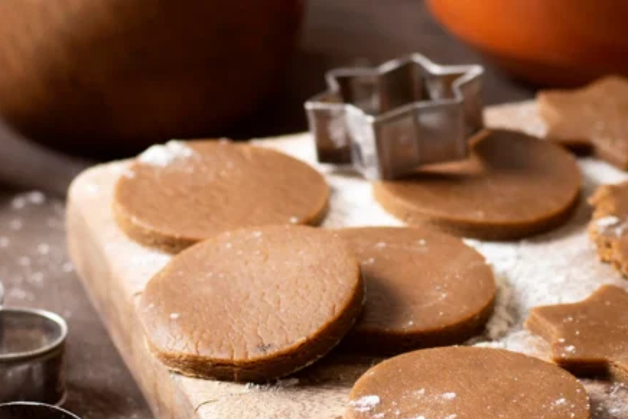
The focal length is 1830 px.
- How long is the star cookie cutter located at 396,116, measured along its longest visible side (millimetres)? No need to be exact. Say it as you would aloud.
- fifty-four millimetres
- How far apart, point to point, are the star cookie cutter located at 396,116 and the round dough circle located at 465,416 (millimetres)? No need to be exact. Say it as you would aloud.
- one hundred twenty-seven millimetres
